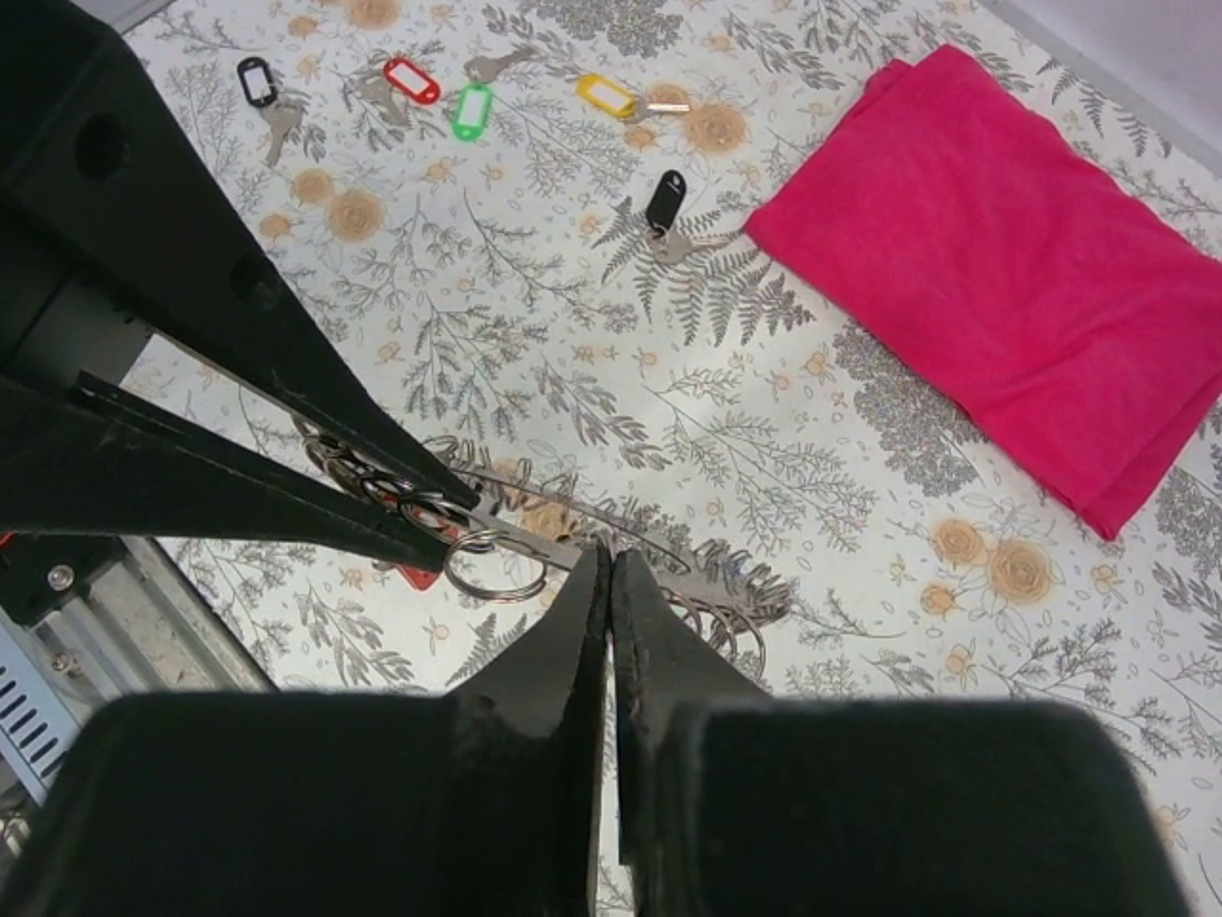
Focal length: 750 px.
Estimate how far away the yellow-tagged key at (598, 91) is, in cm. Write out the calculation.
Real size: about 4.7 cm
Opposite edges: (578, 80), (632, 109)
Apparent size = sqrt((632 - 578)^2 + (109 - 80)^2) = 61 px
Depth = focal length * real size / apparent size = 750 * 4.7 / 61 = 57.8 cm
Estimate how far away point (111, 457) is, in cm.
10.4
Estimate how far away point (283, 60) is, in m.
0.553
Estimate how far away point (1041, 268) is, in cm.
49.5
